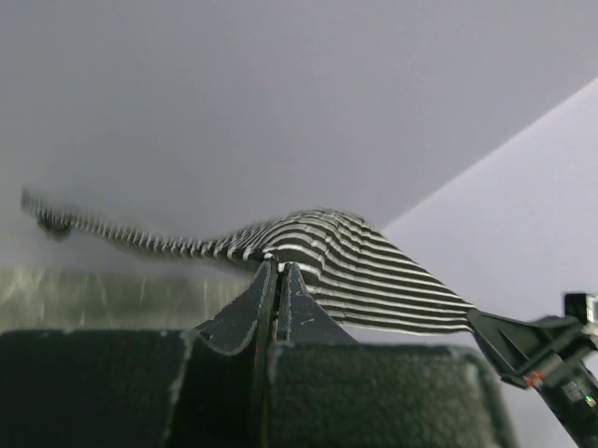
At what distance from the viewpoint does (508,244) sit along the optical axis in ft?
2.584

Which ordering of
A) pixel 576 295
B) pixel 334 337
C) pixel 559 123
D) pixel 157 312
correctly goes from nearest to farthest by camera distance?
pixel 334 337, pixel 576 295, pixel 157 312, pixel 559 123

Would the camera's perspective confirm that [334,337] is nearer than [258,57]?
Yes

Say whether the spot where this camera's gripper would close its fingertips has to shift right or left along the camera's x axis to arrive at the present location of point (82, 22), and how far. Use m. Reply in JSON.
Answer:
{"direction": "left", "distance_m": 0.192}

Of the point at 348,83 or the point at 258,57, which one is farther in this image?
the point at 348,83

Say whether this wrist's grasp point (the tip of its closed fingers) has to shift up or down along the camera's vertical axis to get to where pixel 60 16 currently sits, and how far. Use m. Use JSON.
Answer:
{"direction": "up", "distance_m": 0.205}

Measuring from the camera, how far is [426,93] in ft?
1.933

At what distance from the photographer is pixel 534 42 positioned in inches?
23.14

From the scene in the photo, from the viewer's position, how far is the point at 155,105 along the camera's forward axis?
0.429 m

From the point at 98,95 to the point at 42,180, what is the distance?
0.150m

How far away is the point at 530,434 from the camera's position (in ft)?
2.274

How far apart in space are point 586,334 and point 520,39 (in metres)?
0.447

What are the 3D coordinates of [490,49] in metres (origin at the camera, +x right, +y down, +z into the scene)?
(0.299, -0.275, 0.562)

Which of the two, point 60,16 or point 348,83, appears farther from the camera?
point 348,83

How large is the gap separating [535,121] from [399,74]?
46.8 centimetres

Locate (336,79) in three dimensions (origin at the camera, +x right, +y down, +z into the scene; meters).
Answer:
(0.054, -0.201, 0.499)

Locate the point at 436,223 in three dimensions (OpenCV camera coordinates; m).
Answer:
(0.340, -0.007, 0.892)

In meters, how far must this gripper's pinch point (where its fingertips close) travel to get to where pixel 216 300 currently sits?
0.729

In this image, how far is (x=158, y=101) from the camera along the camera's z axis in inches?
16.73

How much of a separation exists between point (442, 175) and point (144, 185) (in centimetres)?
64.6

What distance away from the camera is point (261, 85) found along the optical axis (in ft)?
1.511

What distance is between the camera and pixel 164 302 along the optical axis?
28.97 inches

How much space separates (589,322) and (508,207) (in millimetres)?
427

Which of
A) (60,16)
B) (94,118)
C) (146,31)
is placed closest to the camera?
(60,16)

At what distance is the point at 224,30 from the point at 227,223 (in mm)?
364

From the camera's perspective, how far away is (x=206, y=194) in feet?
1.945

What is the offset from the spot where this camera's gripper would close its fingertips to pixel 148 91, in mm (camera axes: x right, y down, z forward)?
(-163, -171, 261)
